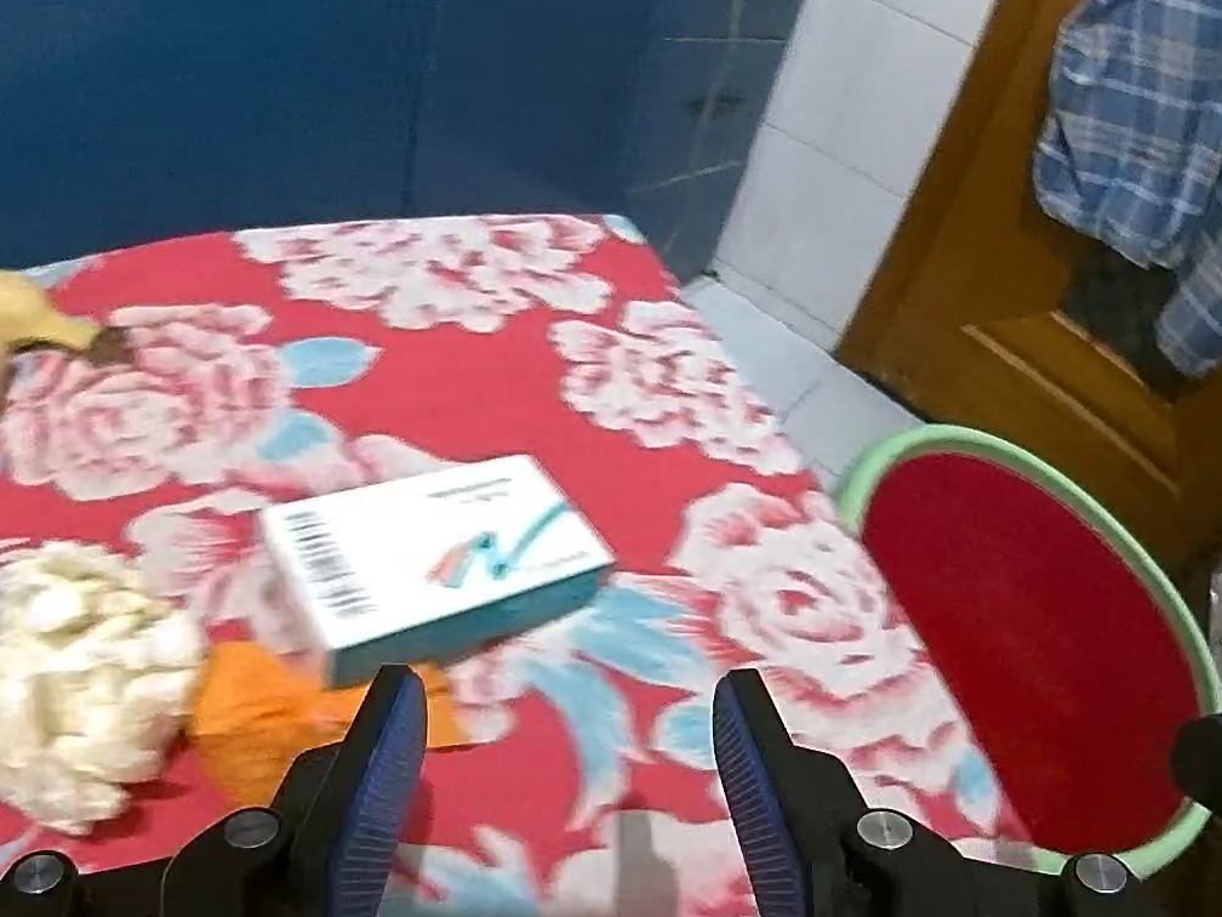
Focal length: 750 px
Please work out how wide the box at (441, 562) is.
2.1 in

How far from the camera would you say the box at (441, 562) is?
About 7.7 in from the camera.

